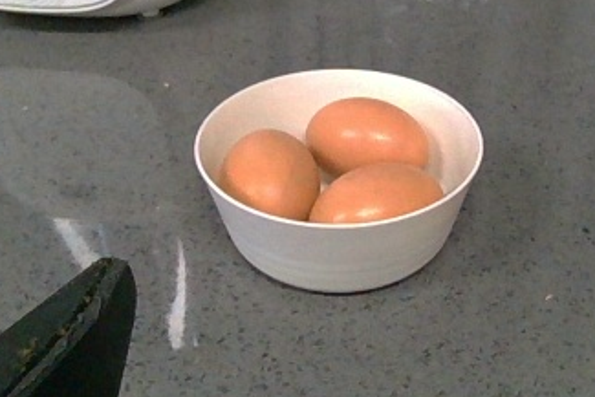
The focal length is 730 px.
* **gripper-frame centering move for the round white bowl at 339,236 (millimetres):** 15 left / 96 down
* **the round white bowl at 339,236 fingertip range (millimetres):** 159
